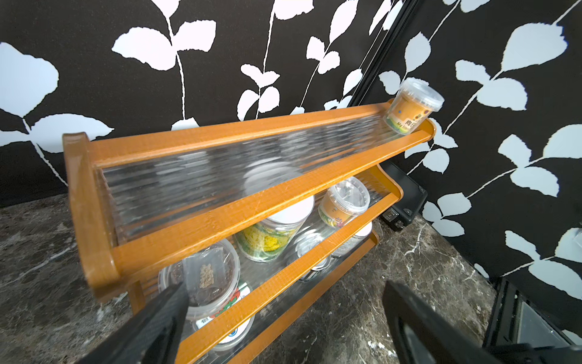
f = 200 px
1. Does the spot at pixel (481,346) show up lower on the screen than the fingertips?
yes
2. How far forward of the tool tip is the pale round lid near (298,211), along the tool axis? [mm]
118 millimetres
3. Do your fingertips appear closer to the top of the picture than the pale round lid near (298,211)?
no
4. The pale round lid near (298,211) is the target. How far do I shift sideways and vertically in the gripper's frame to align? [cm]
right by 1.3 centimetres, then down by 4.2 centimetres
